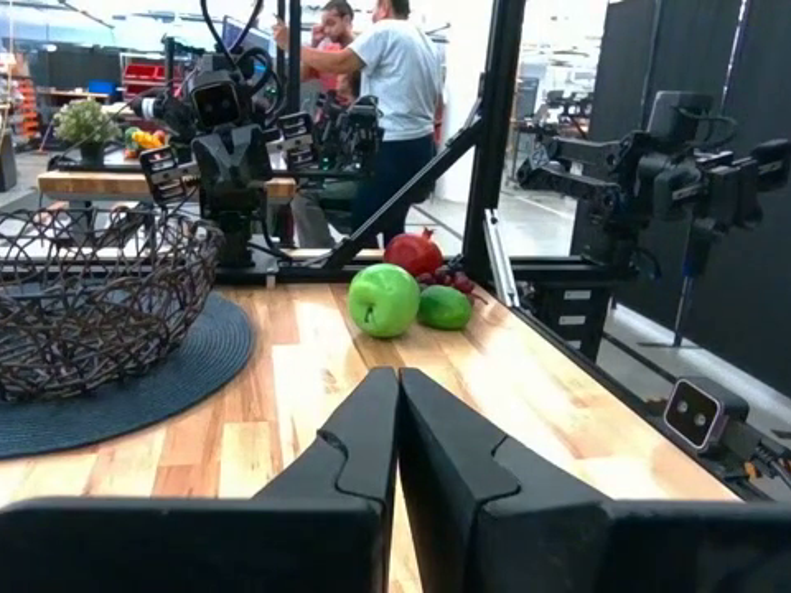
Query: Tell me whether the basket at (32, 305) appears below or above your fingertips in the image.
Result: In the image, the basket at (32, 305) is above the fingertips.
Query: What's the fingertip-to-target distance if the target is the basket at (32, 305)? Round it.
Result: It's 35 cm.
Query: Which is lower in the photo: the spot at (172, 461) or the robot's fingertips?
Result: In the photo, the spot at (172, 461) appears lower than the robot's fingertips.
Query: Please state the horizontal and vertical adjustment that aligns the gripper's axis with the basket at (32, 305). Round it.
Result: Go 24 cm left and 7 cm down.
